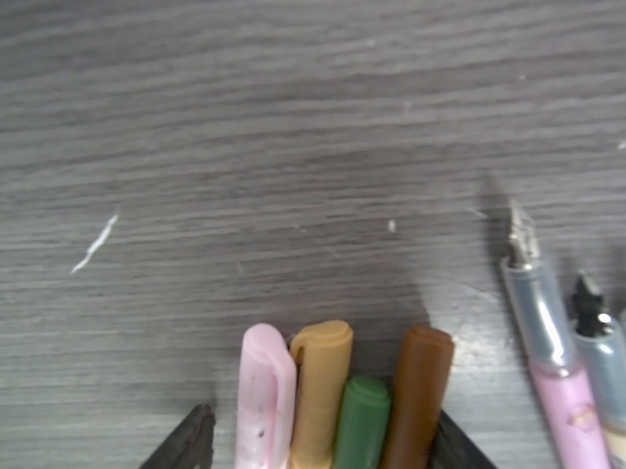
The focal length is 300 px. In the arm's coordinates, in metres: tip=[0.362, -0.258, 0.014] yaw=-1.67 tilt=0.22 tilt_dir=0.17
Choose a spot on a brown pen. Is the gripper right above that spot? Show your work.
Brown pen: pixel (428, 346)
Where the gripper would land: (310, 426)
Offset right in the image ≈ 0.030 m
Offset up in the image ≈ 0.033 m
Image right, in the arm's axes = (cos(yaw), sin(yaw)) = (cos(-1.67), sin(-1.67)) = (-0.099, -0.995)
Image up, in the arm's axes = (-sin(yaw), cos(yaw)) = (0.995, -0.099)
Move = offset right × image right + offset up × image up = 0.030 × (-0.099, -0.995) + 0.033 × (0.995, -0.099) = (0.030, -0.033) m
New position = tip + move = (0.362, -0.258) + (0.030, -0.033) = (0.392, -0.291) m
Length of the move = √(0.030² + (-0.033)²) = 0.045 m
Lined up (within 0.02 m)? 0.045 ≥ 0.02, so no
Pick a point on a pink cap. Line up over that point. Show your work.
Pink cap: pixel (267, 368)
Where the gripper would land: (310, 426)
Offset right in the image ≈ -0.011 m
Offset up in the image ≈ 0.024 m
Image right, in the arm's axes = (cos(yaw), sin(yaw)) = (cos(-1.67), sin(-1.67)) = (-0.099, -0.995)
Image up, in the arm's axes = (-sin(yaw), cos(yaw)) = (0.995, -0.099)
Move = offset right × image right + offset up × image up = -0.011 × (-0.099, -0.995) + 0.024 × (0.995, -0.099) = (0.025, 0.009) m
New position = tip + move = (0.362, -0.258) + (0.025, 0.009) = (0.387, -0.249) m
Length of the move = √(0.025² + 0.009²) = 0.027 m
Lined up already (within 0.02 m)? 0.027 ≥ 0.02, so no
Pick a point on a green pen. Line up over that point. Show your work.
Green pen: pixel (366, 405)
Where the gripper would land: (310, 426)
Offset right in the image ≈ 0.014 m
Offset up in the image ≈ 0.017 m
Image right, in the arm's axes = (cos(yaw), sin(yaw)) = (cos(-1.67), sin(-1.67)) = (-0.099, -0.995)
Image up, in the arm's axes = (-sin(yaw), cos(yaw)) = (0.995, -0.099)
Move = offset right × image right + offset up × image up = 0.014 × (-0.099, -0.995) + 0.017 × (0.995, -0.099) = (0.016, -0.016) m
New position = tip + move = (0.362, -0.258) + (0.016, -0.016) = (0.378, -0.274) m
Length of the move = √(0.016² + (-0.016)²) = 0.023 m
Lined up already (within 0.02 m)? 0.023 ≥ 0.02, so no
